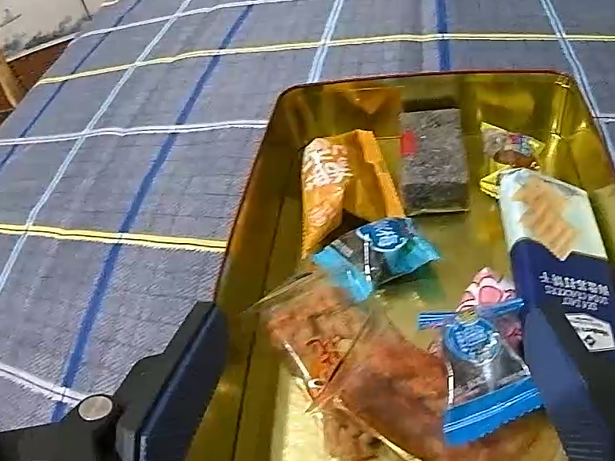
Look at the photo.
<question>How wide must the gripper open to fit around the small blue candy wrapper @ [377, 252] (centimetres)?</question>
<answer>2.9 cm</answer>
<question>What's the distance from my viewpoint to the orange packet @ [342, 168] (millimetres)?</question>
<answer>246 mm</answer>
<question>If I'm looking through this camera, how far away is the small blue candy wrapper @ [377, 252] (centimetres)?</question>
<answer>22.4 cm</answer>
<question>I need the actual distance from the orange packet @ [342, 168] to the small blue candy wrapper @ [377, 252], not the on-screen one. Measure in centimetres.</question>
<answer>4.9 cm</answer>
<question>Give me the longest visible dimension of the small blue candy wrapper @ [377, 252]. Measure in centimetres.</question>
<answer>4.6 cm</answer>
